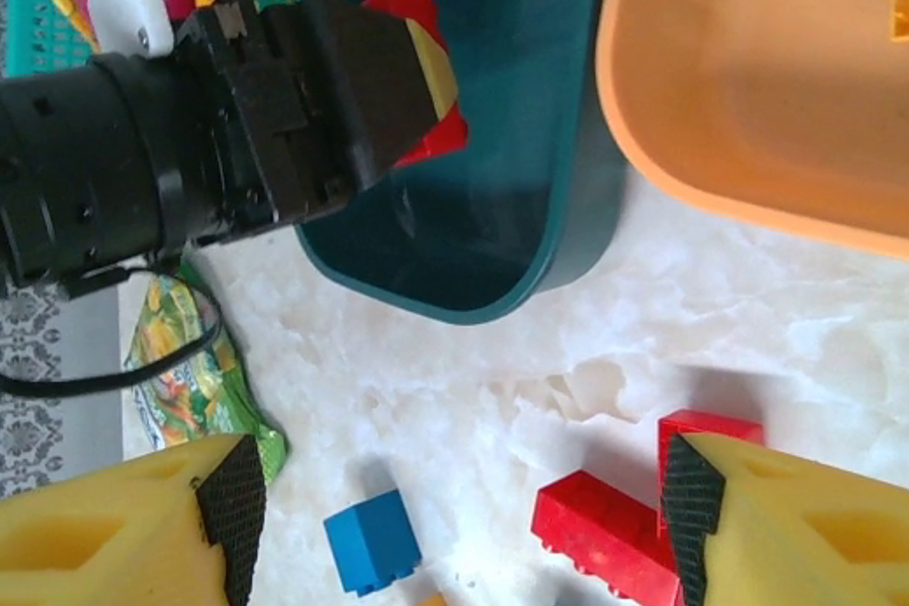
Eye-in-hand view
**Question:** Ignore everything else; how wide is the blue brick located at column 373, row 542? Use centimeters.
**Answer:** My estimate is 4.3cm.

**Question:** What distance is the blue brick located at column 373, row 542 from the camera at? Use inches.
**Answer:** It's about 14.0in away.

